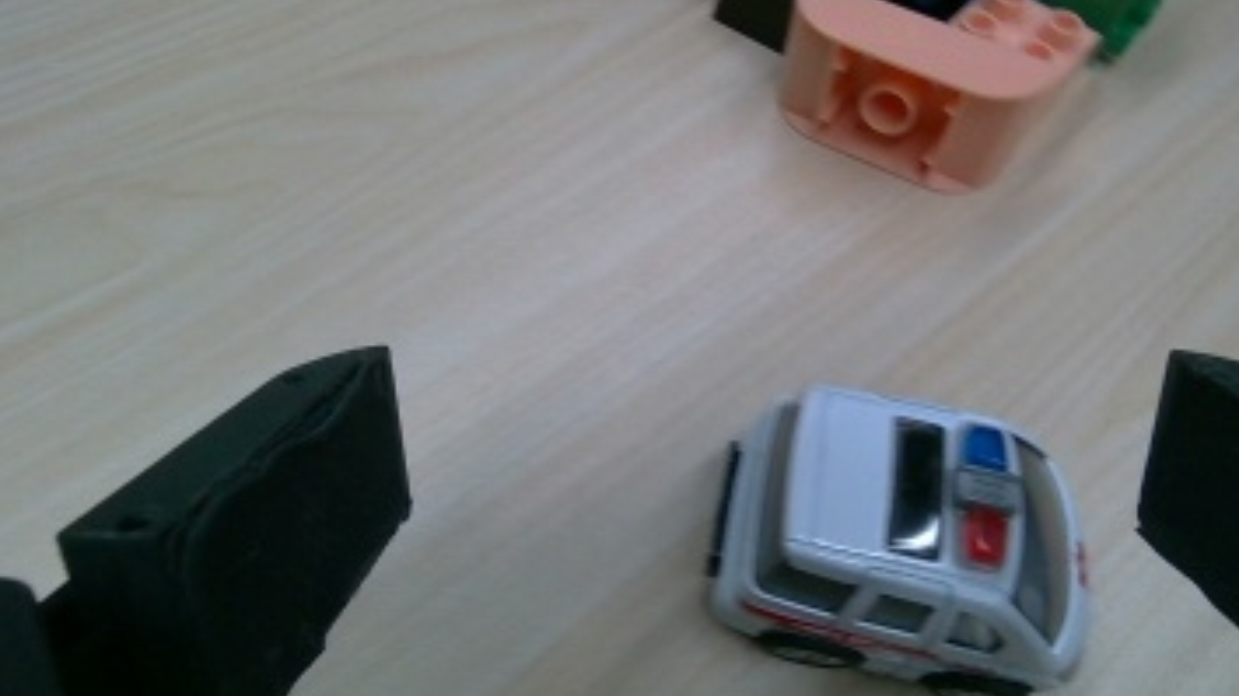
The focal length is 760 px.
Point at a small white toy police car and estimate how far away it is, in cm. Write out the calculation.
Location: (897, 557)
Opposite edges: (723, 504), (1082, 584)
Size in pixels = √((1082 - 723)² + (584 - 504)²) = 368 px
True size ≈ 5.7 cm
Distance from the camera = focal length · true size / size in pixels = 760 · 5.7 / 368 = 11.8 cm
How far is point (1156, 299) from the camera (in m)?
0.179
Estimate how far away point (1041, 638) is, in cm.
11.1
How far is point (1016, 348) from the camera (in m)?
0.170
